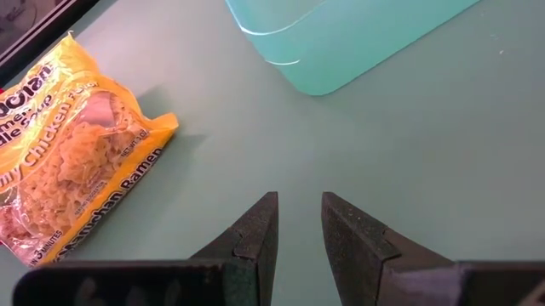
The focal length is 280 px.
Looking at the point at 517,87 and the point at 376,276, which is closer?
the point at 376,276

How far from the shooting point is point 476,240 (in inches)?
4.46

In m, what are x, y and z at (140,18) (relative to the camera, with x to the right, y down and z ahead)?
(-0.127, -0.129, 0.256)

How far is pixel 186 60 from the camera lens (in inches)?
8.46

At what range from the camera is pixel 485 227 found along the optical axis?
0.113 metres

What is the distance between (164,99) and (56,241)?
0.120m

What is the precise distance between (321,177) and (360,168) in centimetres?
2.1

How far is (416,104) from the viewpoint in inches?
5.44

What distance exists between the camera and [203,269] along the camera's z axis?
0.035 m

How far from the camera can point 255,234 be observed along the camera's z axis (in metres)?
0.071

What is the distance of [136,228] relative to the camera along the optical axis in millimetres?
186

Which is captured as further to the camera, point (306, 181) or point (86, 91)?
point (86, 91)

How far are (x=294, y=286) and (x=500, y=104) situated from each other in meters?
0.129

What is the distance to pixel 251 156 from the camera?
16.7 cm

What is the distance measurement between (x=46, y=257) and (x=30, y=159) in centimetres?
6.5

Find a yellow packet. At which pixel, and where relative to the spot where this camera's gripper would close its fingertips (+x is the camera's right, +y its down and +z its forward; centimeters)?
(72,145), offset (-13.9, -2.5, 6.4)

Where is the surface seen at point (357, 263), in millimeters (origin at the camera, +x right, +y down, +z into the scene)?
(21, 28, 71)
